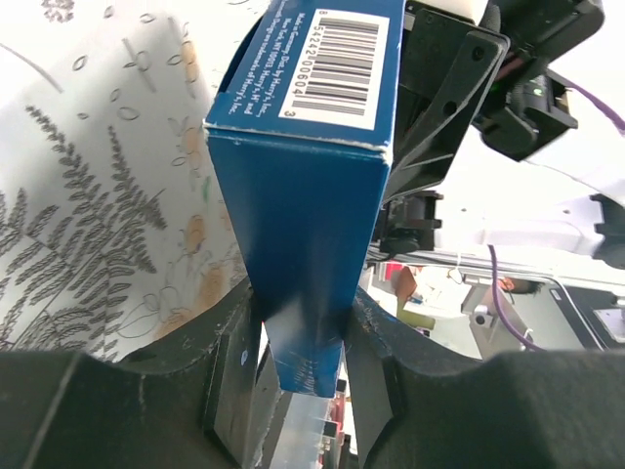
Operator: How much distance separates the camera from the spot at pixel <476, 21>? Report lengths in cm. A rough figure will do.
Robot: About 23 centimeters.
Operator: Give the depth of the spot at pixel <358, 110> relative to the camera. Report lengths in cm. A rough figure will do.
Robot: About 7 centimeters.
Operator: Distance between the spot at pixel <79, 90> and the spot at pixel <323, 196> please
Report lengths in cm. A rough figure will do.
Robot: About 9 centimeters.
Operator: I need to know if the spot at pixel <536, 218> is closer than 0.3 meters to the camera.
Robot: No.
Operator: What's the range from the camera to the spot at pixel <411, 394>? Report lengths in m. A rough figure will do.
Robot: About 0.05 meters.
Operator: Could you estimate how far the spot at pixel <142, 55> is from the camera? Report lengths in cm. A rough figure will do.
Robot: About 13 centimeters.
